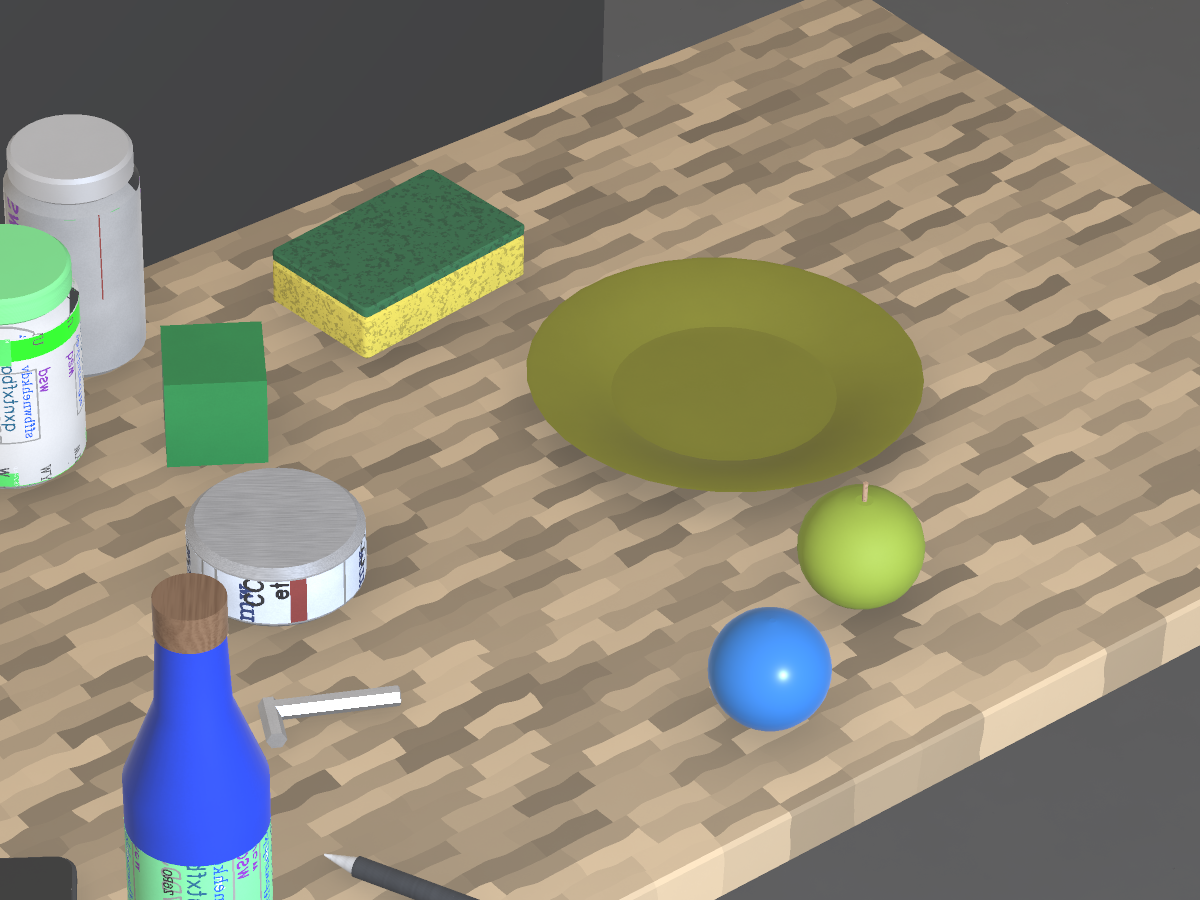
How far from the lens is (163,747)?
188.6cm

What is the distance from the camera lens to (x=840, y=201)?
2.506 metres

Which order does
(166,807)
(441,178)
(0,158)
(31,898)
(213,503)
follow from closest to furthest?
(166,807), (31,898), (213,503), (441,178), (0,158)

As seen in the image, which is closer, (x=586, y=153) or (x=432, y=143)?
(x=586, y=153)

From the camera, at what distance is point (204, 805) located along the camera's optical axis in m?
1.891

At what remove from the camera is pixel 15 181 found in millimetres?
2304

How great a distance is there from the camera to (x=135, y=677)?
217.9cm

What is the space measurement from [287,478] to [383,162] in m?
0.643

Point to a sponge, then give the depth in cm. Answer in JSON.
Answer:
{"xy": [398, 263], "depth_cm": 239.4}

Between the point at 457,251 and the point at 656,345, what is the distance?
113mm

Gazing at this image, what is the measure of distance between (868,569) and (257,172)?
28.25 inches

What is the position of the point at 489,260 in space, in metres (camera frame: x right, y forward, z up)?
(-0.057, 2.415, 0.097)

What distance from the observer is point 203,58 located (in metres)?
2.721

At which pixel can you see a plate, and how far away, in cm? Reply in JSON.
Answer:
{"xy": [725, 374], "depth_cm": 237.2}

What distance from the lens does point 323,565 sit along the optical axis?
2.196 meters

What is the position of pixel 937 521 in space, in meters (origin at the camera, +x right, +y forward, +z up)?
(0.164, 2.287, -0.035)

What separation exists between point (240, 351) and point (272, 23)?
1.592ft

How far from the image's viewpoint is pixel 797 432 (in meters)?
2.335

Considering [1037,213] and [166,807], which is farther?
[1037,213]
